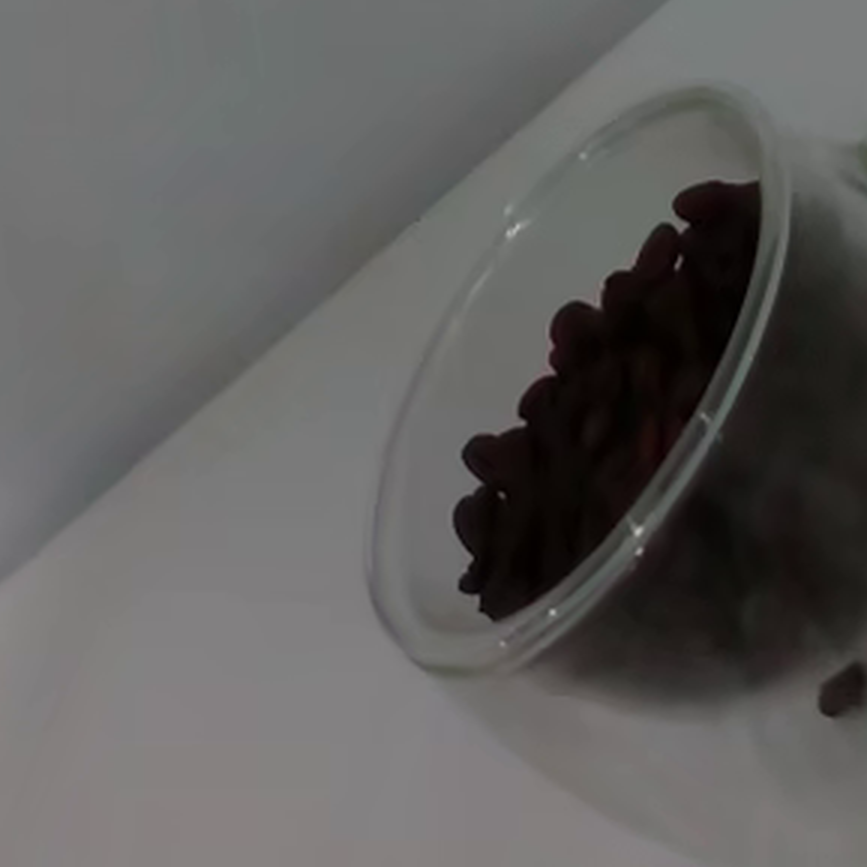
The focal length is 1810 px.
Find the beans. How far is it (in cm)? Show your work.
Pixel: (592, 385)
Endpoints: (468, 591), (751, 181)
Span in pixels = √((751 - 468)² + (591 - 181)²) = 498 px
Actual span ≈ 6.7 cm
Distance from the camera = focal length × actual span / span in pixels = 1810 × 6.7 / 498 = 24.4 cm
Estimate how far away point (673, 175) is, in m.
0.255
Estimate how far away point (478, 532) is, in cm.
24.9
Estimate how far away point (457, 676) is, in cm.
21.7
